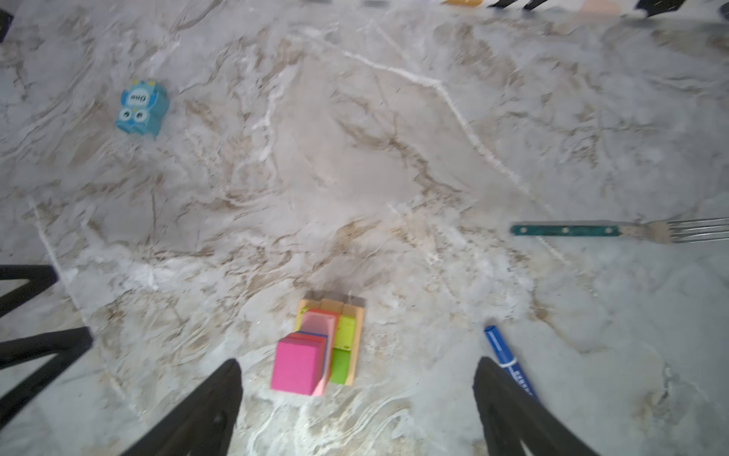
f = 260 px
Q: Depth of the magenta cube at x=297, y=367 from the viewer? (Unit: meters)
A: 0.178 m
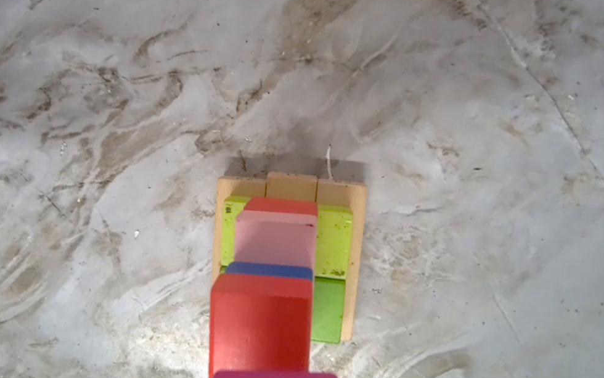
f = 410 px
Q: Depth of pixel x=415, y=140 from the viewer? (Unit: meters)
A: 0.215 m
